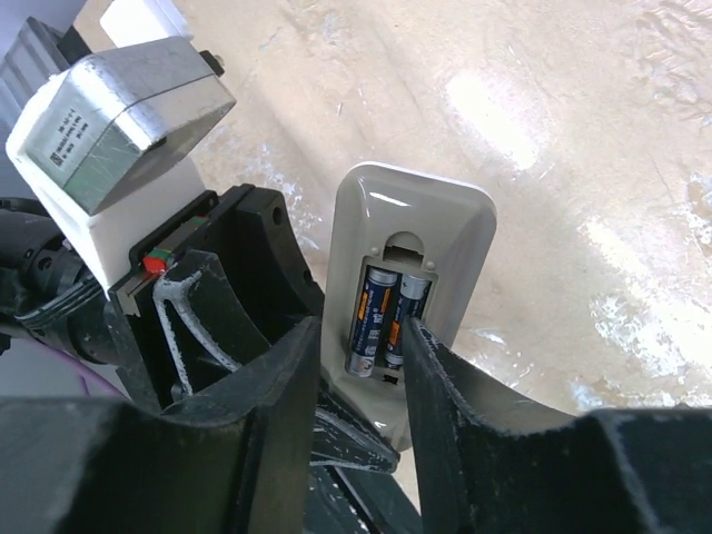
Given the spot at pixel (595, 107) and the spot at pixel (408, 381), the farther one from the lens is the spot at pixel (595, 107).
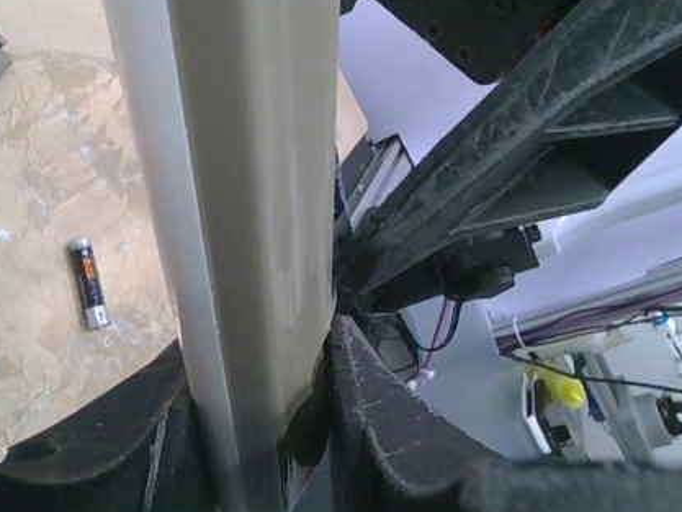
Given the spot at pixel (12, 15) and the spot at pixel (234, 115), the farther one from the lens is the spot at pixel (12, 15).
